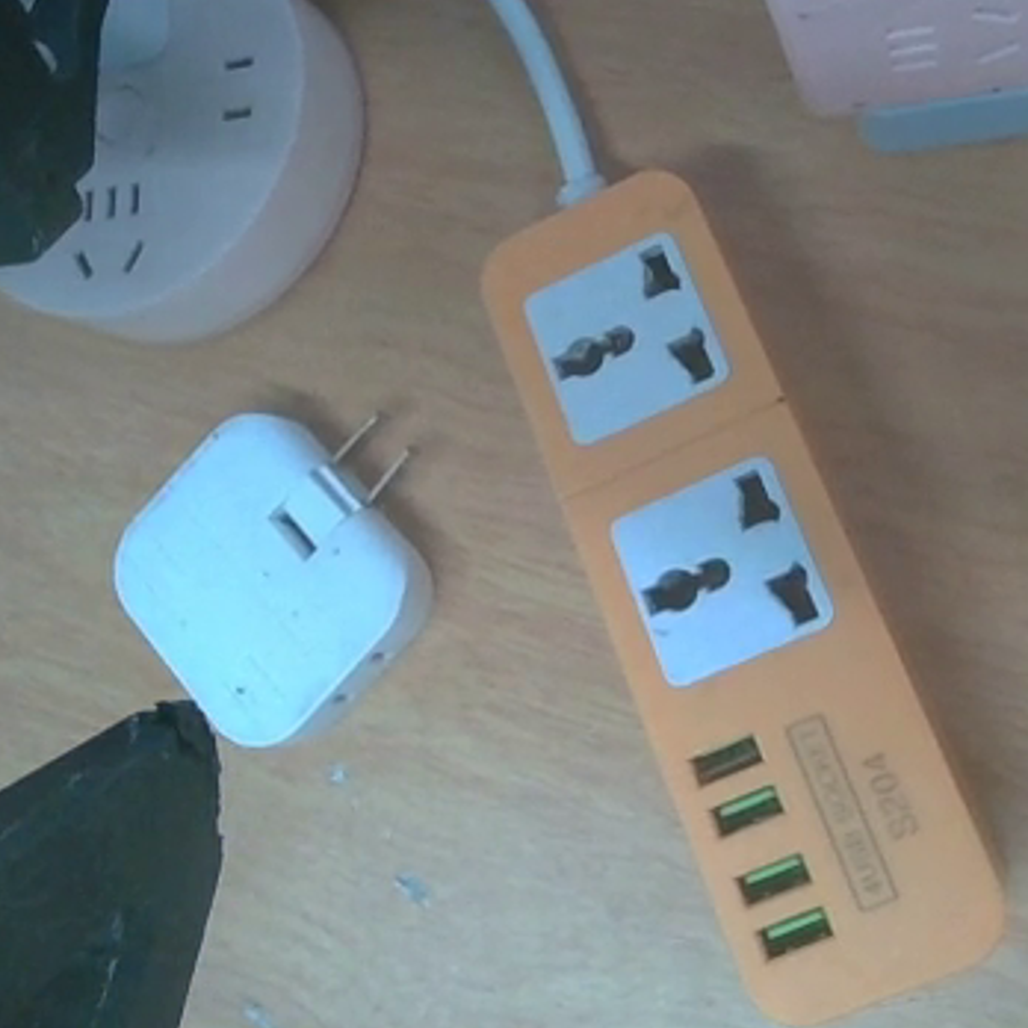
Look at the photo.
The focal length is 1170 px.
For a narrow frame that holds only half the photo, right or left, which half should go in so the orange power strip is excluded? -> Left
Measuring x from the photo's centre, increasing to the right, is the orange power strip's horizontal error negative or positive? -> Positive
